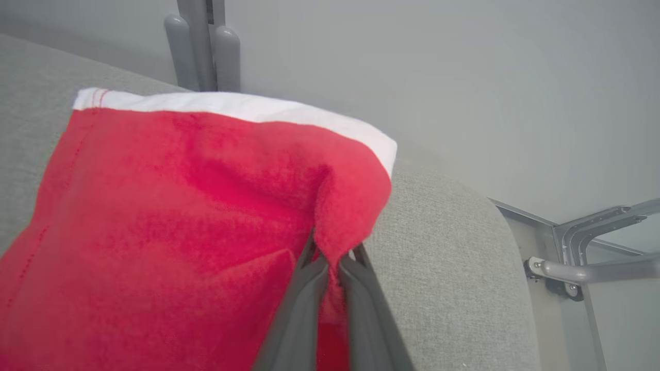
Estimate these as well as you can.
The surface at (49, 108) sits 0.17 m from the camera.
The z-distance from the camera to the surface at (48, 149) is 0.16 m.
